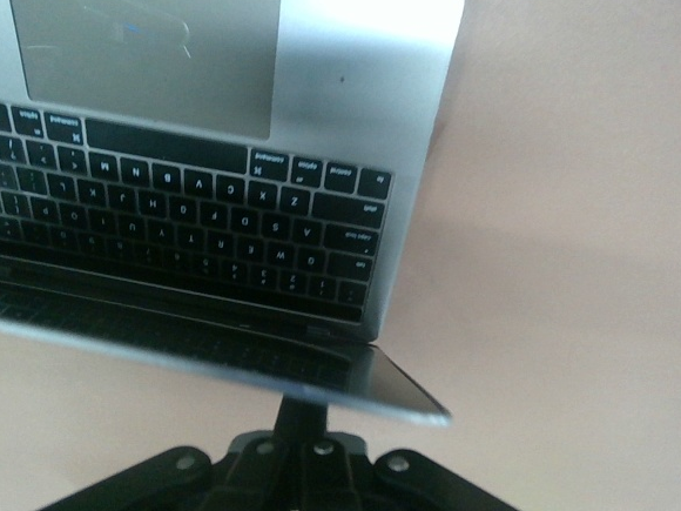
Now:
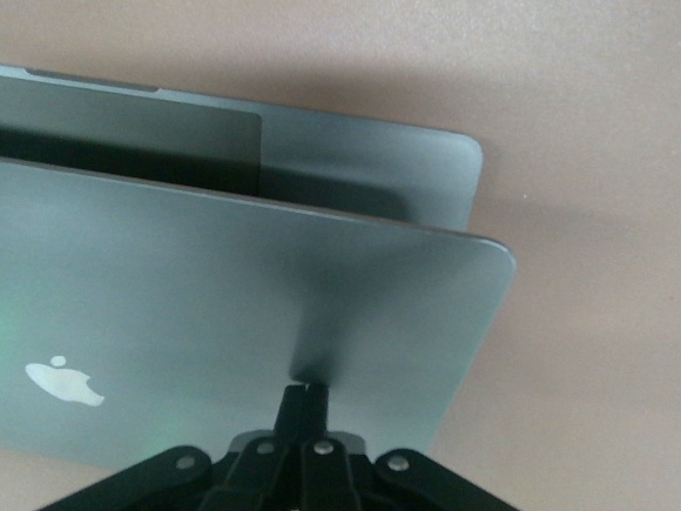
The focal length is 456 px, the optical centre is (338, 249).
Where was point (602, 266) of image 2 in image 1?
[560, 108]
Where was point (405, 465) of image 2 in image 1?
on the gripper
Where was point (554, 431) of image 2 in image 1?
[517, 263]
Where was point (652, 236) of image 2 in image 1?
[600, 81]
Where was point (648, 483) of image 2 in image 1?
[591, 309]
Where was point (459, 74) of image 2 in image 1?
out of view
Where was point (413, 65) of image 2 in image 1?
out of view
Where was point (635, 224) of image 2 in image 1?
[587, 70]
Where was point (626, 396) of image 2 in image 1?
[576, 229]
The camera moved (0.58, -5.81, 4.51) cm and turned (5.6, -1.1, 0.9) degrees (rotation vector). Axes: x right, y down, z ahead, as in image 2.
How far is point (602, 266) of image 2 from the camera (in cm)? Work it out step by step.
In image 1: (560, 108)
Lens distortion: small
With the camera's turn undone = (560, 108) rotated by (-5.6, 1.1, -0.9) degrees = (563, 151)
Shift in y = 151 - 266 = -115 px
Pixels from centre = 151 - 249 = -98 px
Depth = (focal length × move down - pixels from centre × move ahead) / shift = (456 × (-5.81) - (-98) × 4.51) / (-115) = (-2649.36 - (-441.98)) / (-115) = -2207.38 / (-115) = 19.2 cm
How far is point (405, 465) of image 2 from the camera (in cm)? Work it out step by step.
In image 1: it moves with the camera, so can't triangulate
Depth ≈ 10.7 cm
